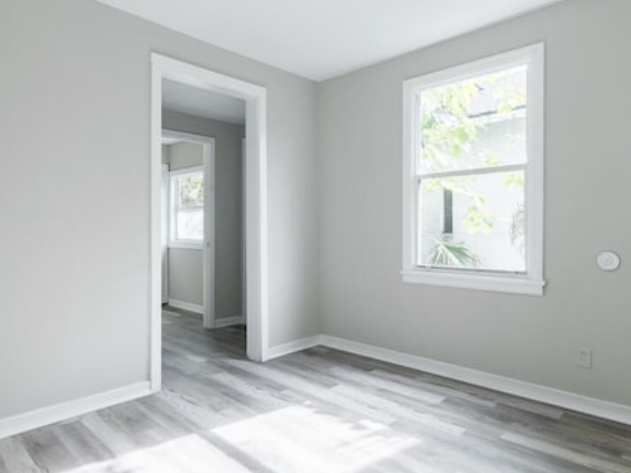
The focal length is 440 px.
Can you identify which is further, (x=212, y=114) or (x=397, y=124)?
(x=212, y=114)

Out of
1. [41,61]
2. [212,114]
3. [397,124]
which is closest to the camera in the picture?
[41,61]

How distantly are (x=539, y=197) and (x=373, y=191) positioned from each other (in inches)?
56.3

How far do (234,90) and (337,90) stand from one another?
3.78ft

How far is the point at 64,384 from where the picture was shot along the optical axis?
2727mm

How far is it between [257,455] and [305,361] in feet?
5.57

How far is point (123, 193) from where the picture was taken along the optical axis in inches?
119

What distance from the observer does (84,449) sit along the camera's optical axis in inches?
92.3

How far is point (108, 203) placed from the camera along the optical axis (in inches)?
116

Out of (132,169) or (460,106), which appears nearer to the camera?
(132,169)

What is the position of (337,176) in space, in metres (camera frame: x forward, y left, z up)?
(4.45, -0.22, 0.60)

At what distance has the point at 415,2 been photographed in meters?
3.04

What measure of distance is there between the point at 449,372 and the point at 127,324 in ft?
8.39

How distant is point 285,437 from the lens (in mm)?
2556

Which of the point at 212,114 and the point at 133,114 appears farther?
the point at 212,114

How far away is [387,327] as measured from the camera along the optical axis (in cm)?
409

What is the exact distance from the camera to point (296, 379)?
356cm

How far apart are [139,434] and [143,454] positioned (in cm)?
25

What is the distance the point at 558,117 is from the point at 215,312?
4211mm

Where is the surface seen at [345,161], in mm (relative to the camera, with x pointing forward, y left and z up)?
(4384, -287, 743)

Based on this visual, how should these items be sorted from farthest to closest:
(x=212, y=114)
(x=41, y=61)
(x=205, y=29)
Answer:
1. (x=212, y=114)
2. (x=205, y=29)
3. (x=41, y=61)

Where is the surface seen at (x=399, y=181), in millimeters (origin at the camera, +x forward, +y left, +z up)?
(3973, -741, 495)

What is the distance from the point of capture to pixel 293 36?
3.53 metres
